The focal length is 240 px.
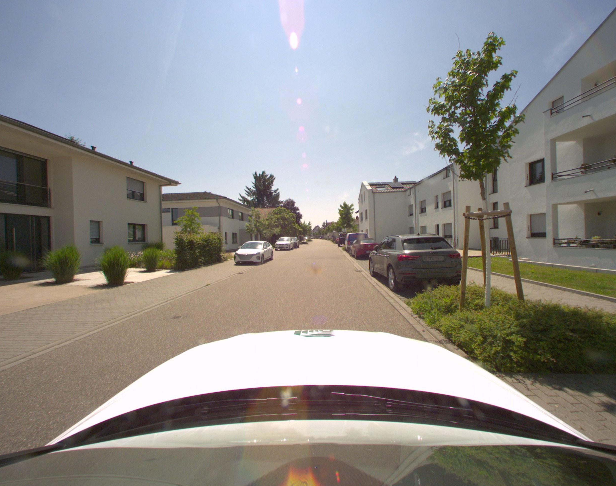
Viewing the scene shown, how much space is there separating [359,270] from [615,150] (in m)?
12.1

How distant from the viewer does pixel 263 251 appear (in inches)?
634

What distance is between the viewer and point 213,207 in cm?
2905

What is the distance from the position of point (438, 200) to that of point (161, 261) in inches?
949

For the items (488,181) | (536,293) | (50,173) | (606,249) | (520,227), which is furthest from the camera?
(488,181)

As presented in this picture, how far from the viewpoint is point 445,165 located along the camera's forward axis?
4144 millimetres

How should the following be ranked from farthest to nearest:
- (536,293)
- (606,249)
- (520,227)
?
(520,227) > (606,249) > (536,293)

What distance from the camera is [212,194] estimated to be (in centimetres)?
3129

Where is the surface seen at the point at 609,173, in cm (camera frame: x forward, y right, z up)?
(859, 1086, 247)

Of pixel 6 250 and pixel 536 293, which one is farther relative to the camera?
pixel 6 250

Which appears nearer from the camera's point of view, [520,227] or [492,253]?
[520,227]

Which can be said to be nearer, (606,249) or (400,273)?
(400,273)

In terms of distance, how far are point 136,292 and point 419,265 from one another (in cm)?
840

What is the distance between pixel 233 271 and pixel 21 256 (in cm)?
777

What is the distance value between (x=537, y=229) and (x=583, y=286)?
30.0 feet

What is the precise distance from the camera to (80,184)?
1217 centimetres

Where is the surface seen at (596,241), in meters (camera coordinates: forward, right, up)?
(10.39, 12.49, 0.09)

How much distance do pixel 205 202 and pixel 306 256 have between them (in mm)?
16552

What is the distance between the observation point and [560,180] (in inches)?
403

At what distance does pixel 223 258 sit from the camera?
17622 millimetres

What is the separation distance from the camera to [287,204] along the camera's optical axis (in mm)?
68284

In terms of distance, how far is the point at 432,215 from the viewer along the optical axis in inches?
980

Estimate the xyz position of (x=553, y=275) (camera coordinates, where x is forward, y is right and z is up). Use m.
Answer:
(7.80, 7.93, -1.03)
